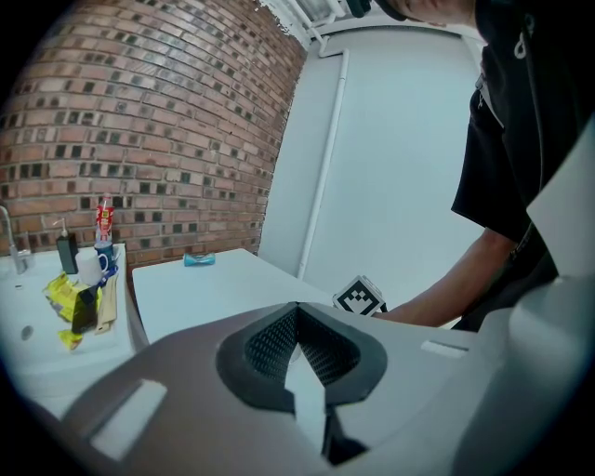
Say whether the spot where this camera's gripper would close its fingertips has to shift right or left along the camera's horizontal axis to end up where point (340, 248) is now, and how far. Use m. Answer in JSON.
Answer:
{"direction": "right", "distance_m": 0.234}

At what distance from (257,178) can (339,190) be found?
528 mm

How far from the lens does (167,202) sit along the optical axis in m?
0.48

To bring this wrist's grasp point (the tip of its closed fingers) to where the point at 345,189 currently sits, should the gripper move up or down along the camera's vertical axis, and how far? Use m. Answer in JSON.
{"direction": "up", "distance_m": 0.307}

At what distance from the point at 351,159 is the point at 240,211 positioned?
72.5 centimetres

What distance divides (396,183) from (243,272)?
85.0 centimetres

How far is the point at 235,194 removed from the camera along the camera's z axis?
0.78 meters

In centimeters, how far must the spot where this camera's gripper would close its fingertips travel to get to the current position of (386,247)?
68.7

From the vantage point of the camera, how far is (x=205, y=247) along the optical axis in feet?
2.35

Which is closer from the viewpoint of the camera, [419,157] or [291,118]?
[419,157]

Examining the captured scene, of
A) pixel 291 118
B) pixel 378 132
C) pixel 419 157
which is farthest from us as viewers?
pixel 291 118

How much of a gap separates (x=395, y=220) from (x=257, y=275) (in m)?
0.71

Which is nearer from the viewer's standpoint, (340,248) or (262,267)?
(262,267)

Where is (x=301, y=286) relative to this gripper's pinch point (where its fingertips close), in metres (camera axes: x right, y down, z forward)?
(0.012, 0.181, 0.511)

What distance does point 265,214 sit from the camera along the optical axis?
1.03 meters

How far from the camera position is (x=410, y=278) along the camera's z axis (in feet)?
1.90

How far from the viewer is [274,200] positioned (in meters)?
0.98

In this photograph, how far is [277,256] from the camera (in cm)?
100.4

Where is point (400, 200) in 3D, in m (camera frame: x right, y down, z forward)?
(0.500, -0.173, 0.583)

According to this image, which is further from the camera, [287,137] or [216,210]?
[287,137]

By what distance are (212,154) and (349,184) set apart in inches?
28.42

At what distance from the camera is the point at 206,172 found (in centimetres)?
58.9

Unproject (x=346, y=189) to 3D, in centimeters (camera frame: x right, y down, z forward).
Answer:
(26.5, -25.3, 71.8)

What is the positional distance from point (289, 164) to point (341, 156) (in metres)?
0.35

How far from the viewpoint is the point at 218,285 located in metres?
0.47

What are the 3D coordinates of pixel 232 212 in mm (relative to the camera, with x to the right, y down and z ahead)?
(-390, -142, 801)

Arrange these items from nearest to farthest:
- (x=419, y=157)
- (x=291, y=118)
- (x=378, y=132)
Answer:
(x=419, y=157) → (x=378, y=132) → (x=291, y=118)
